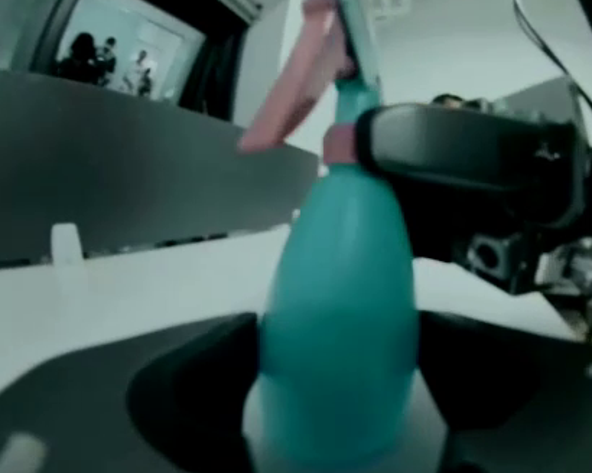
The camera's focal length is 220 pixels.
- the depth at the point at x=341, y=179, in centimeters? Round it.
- Looks like 6 centimeters.
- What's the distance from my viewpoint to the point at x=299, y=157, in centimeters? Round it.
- It's about 63 centimeters away.
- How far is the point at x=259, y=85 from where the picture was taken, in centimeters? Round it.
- Its depth is about 79 centimeters.
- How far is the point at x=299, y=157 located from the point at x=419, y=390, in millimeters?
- Best guess: 623 millimeters.
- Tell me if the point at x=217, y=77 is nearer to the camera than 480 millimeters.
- no
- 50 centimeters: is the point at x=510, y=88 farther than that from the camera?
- yes
